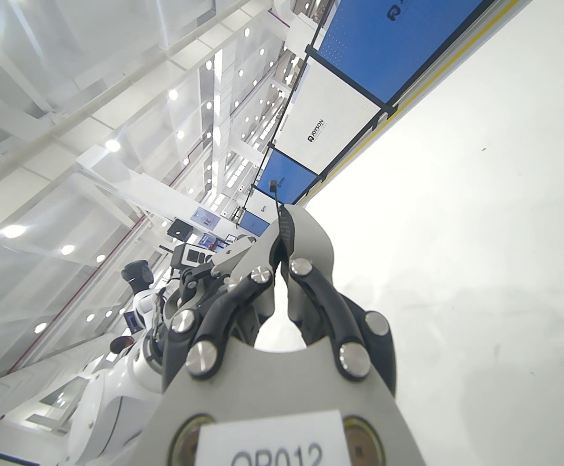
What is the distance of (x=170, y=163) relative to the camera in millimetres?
5451

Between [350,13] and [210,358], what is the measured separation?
2.427 meters

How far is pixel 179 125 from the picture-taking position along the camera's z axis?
496.4cm

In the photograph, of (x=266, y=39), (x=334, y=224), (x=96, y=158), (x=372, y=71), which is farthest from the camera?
(x=266, y=39)

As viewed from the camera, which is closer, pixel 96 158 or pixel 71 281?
pixel 96 158

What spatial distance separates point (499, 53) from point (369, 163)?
22.0cm

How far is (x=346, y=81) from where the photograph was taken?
202.7 centimetres

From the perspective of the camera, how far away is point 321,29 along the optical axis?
5.896 feet

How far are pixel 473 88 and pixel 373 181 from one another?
0.166 metres

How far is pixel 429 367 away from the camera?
140 mm

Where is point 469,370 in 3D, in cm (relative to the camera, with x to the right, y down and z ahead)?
(11.3, 9.1, 12.2)

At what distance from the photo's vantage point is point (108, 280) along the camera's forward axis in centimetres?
525.3

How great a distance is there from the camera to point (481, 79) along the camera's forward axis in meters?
0.247

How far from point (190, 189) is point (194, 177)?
0.404 m

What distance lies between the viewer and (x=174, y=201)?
4347 millimetres

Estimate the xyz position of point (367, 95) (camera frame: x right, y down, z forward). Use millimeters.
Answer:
(840, -1304, 2044)

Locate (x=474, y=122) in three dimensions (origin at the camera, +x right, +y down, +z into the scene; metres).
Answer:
(0.211, -0.112, 0.223)

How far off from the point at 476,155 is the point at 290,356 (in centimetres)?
25.8

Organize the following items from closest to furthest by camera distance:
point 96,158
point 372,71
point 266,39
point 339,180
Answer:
1. point 339,180
2. point 372,71
3. point 96,158
4. point 266,39

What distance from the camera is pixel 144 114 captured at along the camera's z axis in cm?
414.8

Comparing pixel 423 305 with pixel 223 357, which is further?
pixel 423 305

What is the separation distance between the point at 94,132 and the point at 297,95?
376.9 centimetres
